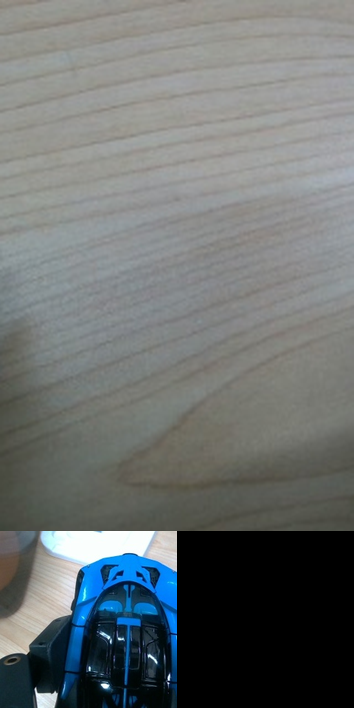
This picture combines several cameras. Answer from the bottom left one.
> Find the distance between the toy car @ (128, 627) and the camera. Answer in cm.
8.0 cm.
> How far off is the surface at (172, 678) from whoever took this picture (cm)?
7.1 cm.
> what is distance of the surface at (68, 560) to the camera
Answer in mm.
247 mm.
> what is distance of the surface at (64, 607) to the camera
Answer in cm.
21.4 cm.
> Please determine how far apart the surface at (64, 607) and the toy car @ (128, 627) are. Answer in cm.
14.4 cm.
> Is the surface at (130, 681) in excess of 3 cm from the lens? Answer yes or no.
Yes.
